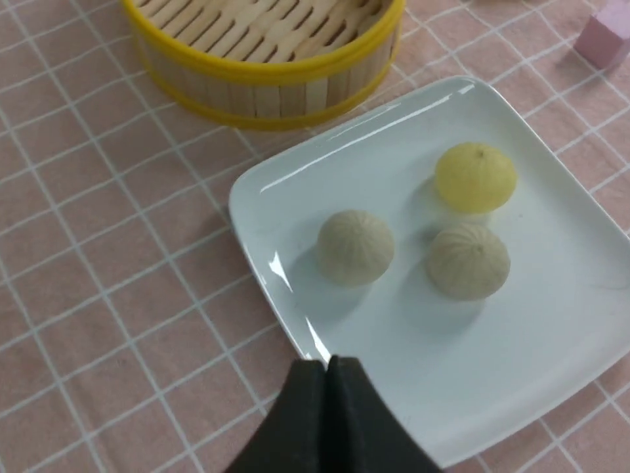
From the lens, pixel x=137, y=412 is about 363 millimeters away.
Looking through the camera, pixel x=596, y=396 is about 377 millimeters away.
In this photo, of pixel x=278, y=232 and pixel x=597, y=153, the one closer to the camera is pixel x=278, y=232.
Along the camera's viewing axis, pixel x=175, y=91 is 447 millimeters out.
